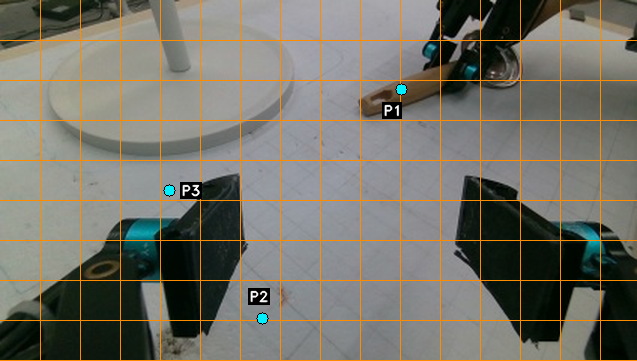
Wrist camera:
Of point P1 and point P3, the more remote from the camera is point P1.
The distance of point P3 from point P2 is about 10.9 cm.
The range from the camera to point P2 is 16.8 cm.
